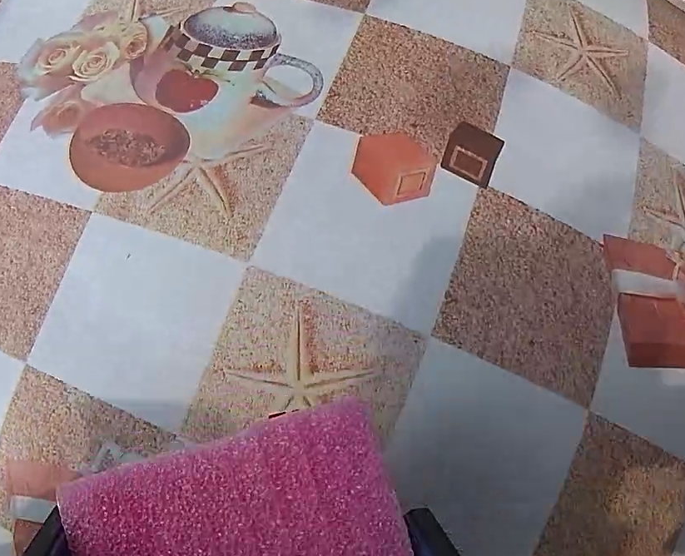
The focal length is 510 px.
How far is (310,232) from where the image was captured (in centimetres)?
17.7

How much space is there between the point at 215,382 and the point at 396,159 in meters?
0.10

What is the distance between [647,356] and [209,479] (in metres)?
0.17

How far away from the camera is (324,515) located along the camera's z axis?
3.69 inches

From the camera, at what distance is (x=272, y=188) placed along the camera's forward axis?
0.18 meters

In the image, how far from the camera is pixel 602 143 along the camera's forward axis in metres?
0.20

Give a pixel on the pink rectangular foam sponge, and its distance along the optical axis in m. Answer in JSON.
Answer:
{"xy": [245, 534], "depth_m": 0.092}

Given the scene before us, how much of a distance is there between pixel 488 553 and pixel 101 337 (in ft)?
0.51

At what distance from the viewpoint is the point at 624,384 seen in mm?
169

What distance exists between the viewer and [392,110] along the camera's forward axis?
0.19 metres

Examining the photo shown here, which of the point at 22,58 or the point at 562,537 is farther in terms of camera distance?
the point at 22,58

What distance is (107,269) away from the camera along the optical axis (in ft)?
0.56

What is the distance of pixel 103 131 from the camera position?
18.7 centimetres

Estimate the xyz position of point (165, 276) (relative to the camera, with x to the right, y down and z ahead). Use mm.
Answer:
(-61, -1, 171)

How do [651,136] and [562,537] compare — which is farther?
[651,136]

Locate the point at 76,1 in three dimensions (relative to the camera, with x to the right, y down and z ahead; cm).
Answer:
(-12.2, -14.8, 20.8)

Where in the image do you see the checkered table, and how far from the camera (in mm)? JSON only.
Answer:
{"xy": [153, 277], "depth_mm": 171}

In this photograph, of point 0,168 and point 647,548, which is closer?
point 647,548

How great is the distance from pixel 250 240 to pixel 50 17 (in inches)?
6.57
